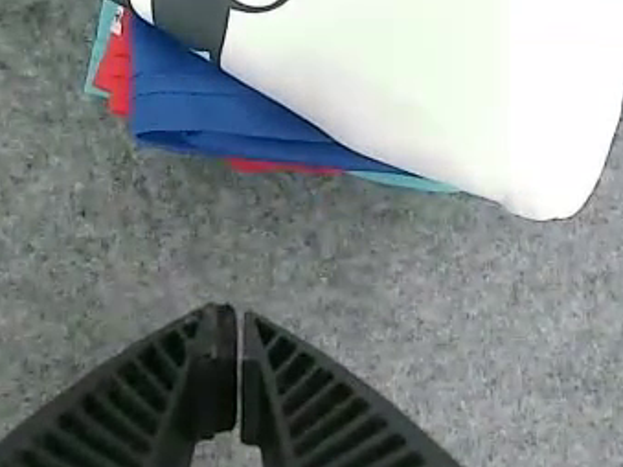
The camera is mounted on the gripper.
Between the blue shirt at (x=223, y=103) and the spot at pixel (x=131, y=366), the one that comes first in depth is the spot at pixel (x=131, y=366).
The estimated depth of the spot at pixel (x=116, y=193) from the camera is 27.3 cm.
The spot at pixel (x=339, y=105) sits 21.1 cm from the camera.
The spot at pixel (x=305, y=186) has a depth from the camera of 28.8 cm.
The camera is separated from the spot at pixel (x=272, y=136) by 22.1 cm.
